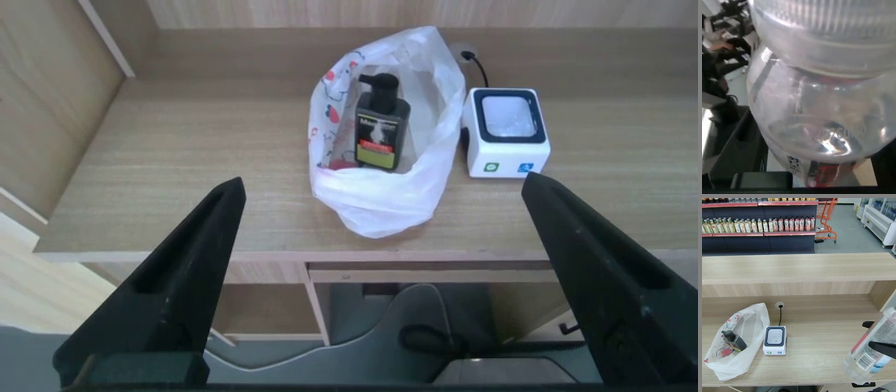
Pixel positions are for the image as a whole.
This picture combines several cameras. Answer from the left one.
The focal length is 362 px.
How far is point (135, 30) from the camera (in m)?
0.59
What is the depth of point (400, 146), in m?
0.45
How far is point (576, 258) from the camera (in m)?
0.10
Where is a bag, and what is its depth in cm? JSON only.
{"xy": [381, 202], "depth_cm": 38.2}
